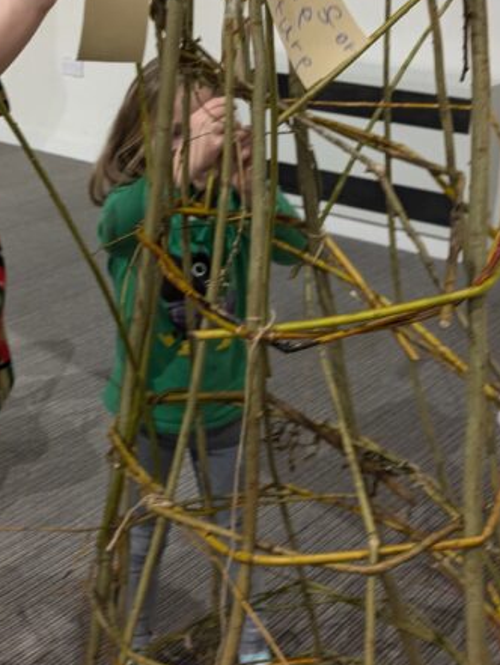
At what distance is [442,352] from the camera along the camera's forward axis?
111 cm

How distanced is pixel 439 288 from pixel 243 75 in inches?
10.8

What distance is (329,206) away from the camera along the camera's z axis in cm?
107

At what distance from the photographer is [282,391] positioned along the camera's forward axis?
2.54 m

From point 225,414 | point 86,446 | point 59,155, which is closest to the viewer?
point 225,414

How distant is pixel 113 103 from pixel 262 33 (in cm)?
349

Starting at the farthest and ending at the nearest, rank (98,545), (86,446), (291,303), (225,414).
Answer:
(291,303) > (86,446) > (225,414) > (98,545)

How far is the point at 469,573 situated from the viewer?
89 centimetres

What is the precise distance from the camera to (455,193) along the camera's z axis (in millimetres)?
1089

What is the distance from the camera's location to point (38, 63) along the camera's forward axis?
4440 mm

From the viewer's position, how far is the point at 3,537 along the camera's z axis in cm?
202

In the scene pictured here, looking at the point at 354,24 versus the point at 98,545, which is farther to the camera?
the point at 98,545

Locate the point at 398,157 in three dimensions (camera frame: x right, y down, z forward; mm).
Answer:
(142, -169, 1086)

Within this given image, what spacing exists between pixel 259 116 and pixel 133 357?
0.27 meters

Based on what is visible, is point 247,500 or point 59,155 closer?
point 247,500

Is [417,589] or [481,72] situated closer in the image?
[481,72]

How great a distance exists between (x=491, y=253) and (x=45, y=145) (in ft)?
12.8

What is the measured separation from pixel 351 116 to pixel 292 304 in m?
0.68

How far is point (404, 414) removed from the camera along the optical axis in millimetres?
2478

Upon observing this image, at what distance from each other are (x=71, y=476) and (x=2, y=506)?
6.7 inches

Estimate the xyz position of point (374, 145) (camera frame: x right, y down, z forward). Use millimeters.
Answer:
(109, -166, 998)

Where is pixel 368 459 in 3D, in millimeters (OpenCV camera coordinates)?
(131, 142, 1276)

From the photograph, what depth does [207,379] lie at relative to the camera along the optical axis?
1489mm
